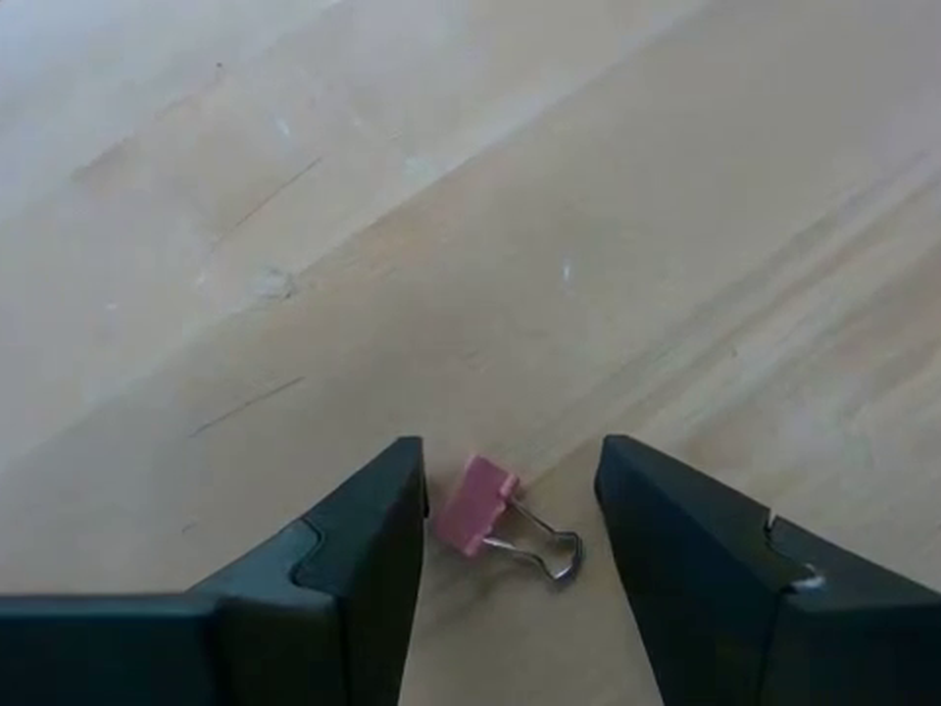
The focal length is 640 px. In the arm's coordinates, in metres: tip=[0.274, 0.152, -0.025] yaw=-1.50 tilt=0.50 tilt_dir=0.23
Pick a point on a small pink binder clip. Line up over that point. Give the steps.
Small pink binder clip: at (467, 518)
Spot straight below the gripper: (527, 469)
Offset right in the picture ≈ -0.010 m
Offset up in the picture ≈ -0.007 m
Picture right, in the arm's axes = (cos(yaw), sin(yaw)) = (cos(-1.50), sin(-1.50)) = (0.071, -0.997)
Picture up, in the arm's axes = (-sin(yaw), cos(yaw)) = (0.997, 0.071)
Move = offset right × picture right + offset up × picture up = -0.010 × (0.071, -0.997) + (-0.007) × (0.997, 0.071) = (-0.008, 0.009) m
Goal = tip + move = (0.274, 0.152) + (-0.008, 0.009) = (0.266, 0.161) m
Distance to move = √((-0.008)² + 0.009²) = 0.012 m
Lined up already (within 0.02 m)? 0.012 < 0.02, so yes
